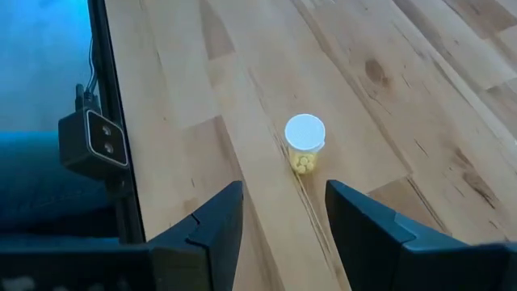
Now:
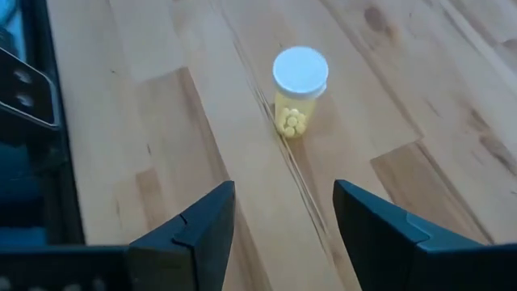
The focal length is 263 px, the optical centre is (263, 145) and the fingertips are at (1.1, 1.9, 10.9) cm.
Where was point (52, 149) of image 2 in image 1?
[123, 182]
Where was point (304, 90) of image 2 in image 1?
[307, 148]
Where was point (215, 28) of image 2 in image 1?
[242, 83]
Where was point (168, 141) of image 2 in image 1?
[206, 176]
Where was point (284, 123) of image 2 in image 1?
[297, 162]
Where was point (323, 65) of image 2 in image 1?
[321, 128]
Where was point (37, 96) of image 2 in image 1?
[114, 143]
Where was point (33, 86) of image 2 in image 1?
[112, 137]
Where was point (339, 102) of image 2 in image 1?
[342, 143]
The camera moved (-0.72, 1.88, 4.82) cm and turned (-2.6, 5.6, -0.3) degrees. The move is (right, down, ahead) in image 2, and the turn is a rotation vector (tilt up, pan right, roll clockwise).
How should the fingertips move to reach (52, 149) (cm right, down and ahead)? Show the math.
In image 1: (123, 182)
Lens distortion: small
With the camera's turn undone = (123, 182) rotated by (2.6, -5.6, 0.3) degrees = (89, 171)
Shift in x = 89 - 52 = 37 px
Pixels from centre = 89 - 263 = -174 px
Depth = (focal length * move right - pixels from centre * move ahead) / shift = (263 * (-0.72) - (-174) * 4.82) / 37 = (-189.36 - (-838.68)) / 37 = 649.32 / 37 = 17.5 cm
Right of the camera ≈ -14.3 cm
Down from the camera ≈ 0.3 cm
Offset = (right, down, depth) - fingertips = (-14.3, 0.3, 17.5) - (1.1, 1.9, 10.9) = (-15.4, -1.6, 6.6) cm
Is that point where the fingertips would close? no
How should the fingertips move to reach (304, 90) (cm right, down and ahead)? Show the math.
In image 1: (307, 148)
Lens distortion: small
With the camera's turn undone = (307, 148) rotated by (2.6, -5.6, 0.3) degrees = (281, 136)
Shift in y = 136 - 90 = 46 px
Pixels from centre = 136 - 145 = -9 px
Depth = (focal length * move down - pixels from centre * move ahead) / shift = (263 * 1.88 - (-9) * 4.82) / 46 = (494.44 - (-43.38)) / 46 = 537.82 / 46 = 11.7 cm
Right of the camera = (x - centre x) * depth / focal length = (304 - 263) * 11.7 / 263 = 1.8 cm
Down from the camera = (y - centre y) * depth / focal length = (90 - 145) * 11.7 / 263 = -2.4 cm
Offset = (right, down, depth) - fingertips = (1.8, -2.4, 11.7) - (1.1, 1.9, 10.9) = (0.7, -4.3, 0.8) cm
Is that point where the fingertips would close? no
